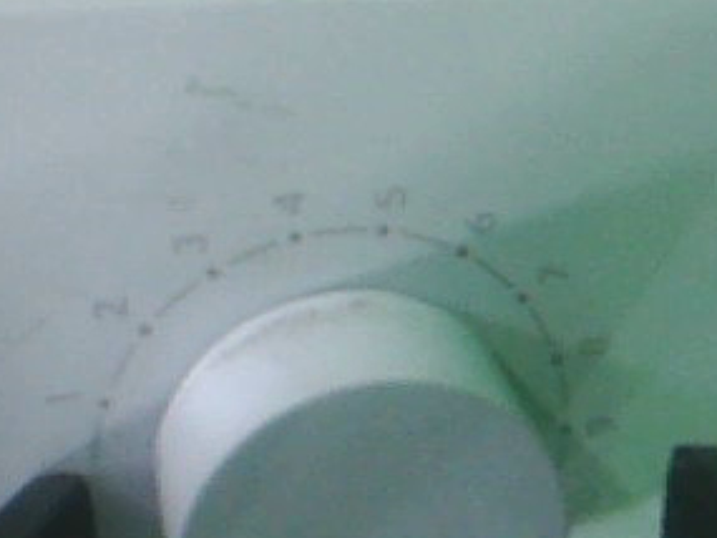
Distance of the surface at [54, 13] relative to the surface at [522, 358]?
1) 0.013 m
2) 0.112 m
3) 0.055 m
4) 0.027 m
3) 0.055 m

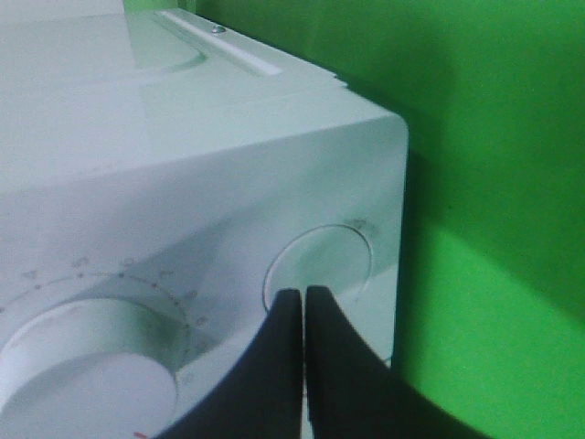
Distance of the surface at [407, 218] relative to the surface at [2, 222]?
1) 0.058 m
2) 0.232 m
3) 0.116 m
3) 0.116 m

